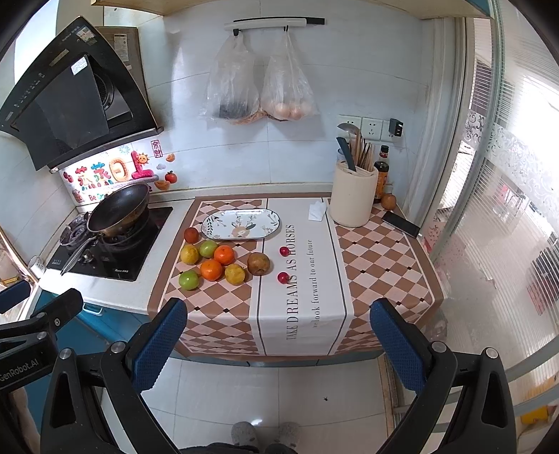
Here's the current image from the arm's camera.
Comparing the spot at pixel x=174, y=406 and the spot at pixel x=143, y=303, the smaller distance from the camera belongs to the spot at pixel x=143, y=303.
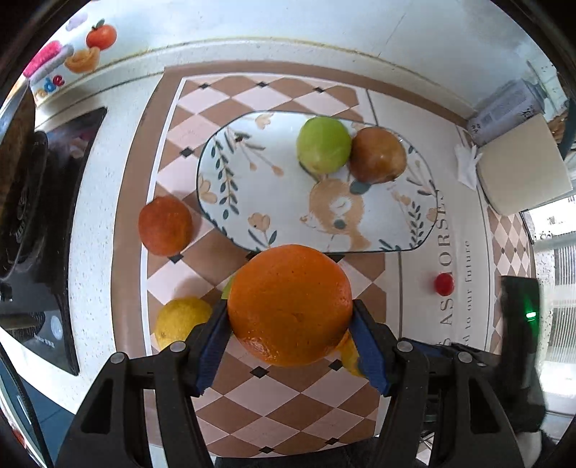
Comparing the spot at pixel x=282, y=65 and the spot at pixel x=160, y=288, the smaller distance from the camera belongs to the spot at pixel x=160, y=288.
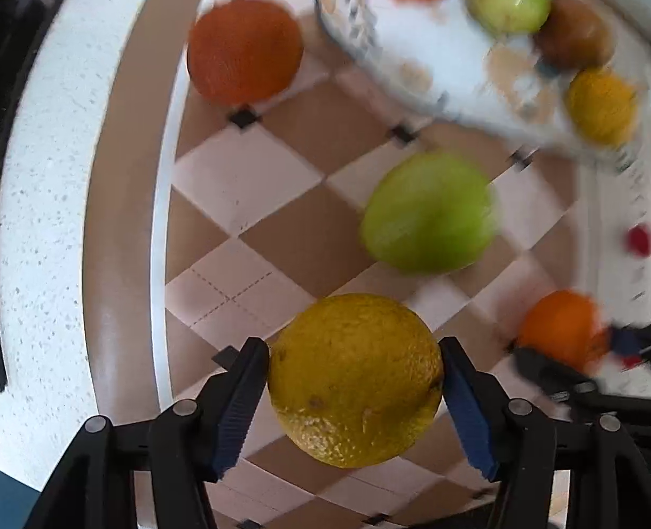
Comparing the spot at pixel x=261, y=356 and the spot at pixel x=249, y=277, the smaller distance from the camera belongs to the spot at pixel x=261, y=356.
